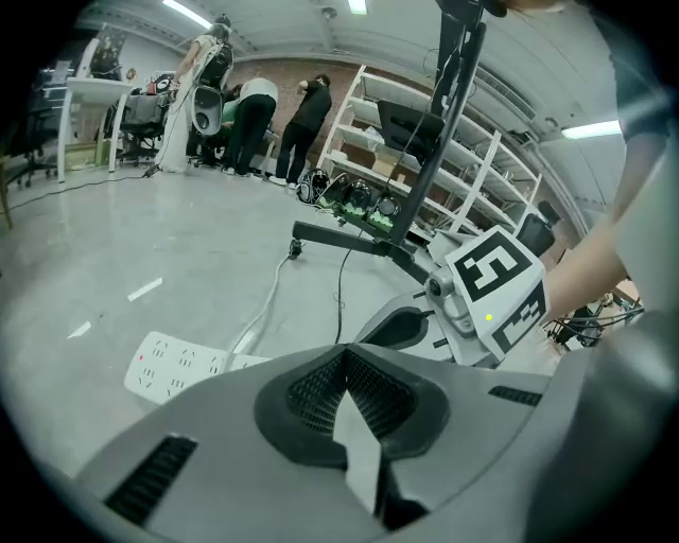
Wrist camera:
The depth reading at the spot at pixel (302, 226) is 475 mm.
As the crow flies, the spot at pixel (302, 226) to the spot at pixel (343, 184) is 1207 mm.
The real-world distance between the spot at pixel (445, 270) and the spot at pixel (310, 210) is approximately 1282 mm.
